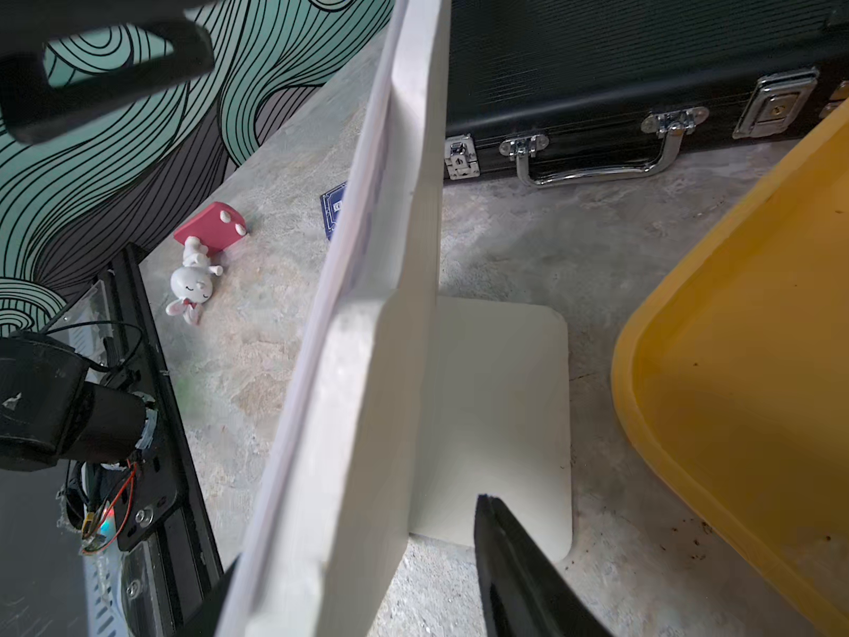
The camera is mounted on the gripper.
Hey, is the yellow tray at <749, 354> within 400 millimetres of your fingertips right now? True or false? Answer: True
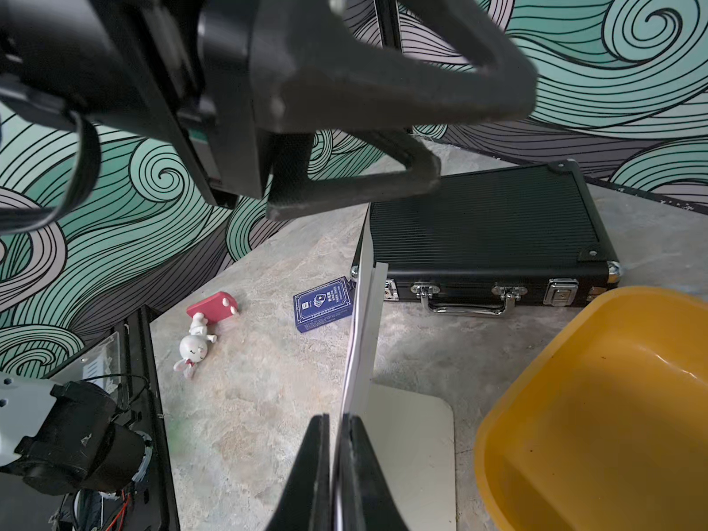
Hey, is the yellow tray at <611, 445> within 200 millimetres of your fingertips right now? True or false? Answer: False
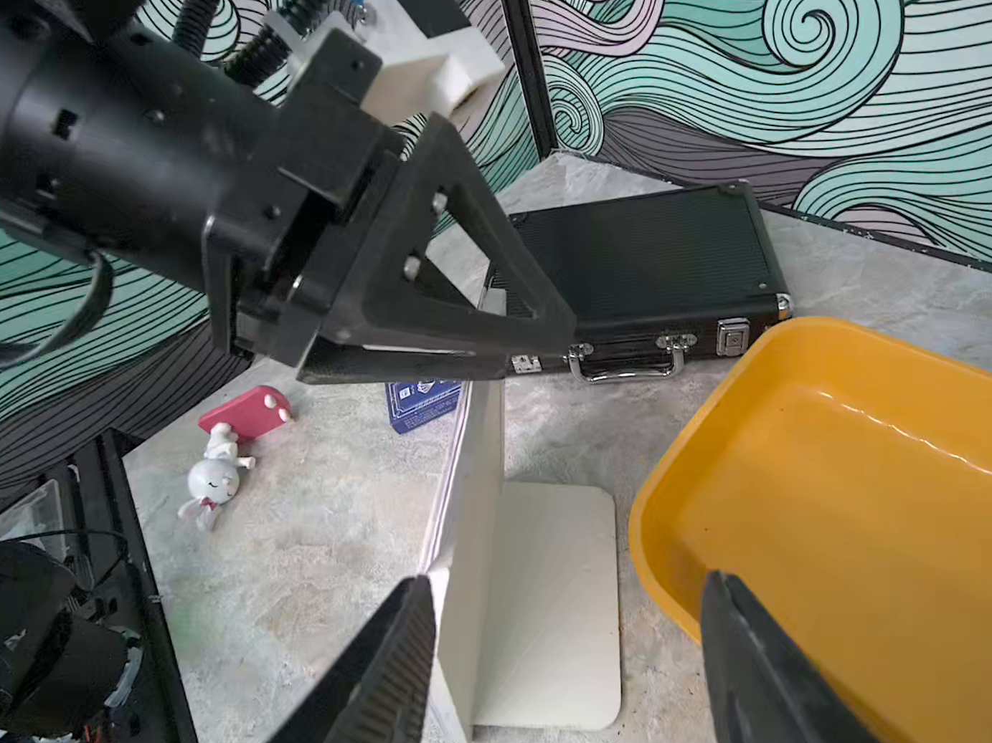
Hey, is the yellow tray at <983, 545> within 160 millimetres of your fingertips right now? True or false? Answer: False
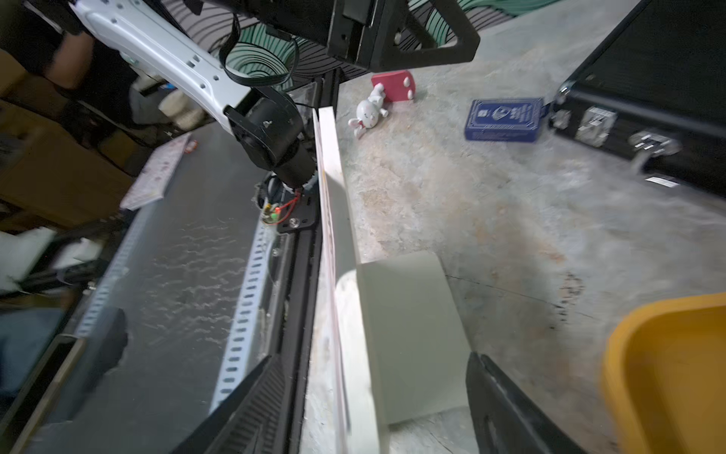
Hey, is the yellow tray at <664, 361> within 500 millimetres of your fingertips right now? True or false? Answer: True
